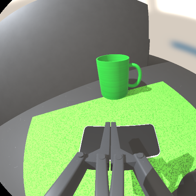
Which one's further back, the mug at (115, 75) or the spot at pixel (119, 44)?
spot at pixel (119, 44)

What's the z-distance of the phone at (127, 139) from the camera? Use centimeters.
14

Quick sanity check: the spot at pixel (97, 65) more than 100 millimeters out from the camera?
Yes

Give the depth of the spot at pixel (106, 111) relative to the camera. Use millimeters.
214

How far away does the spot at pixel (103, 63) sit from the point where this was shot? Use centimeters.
18

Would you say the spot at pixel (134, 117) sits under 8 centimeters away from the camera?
No

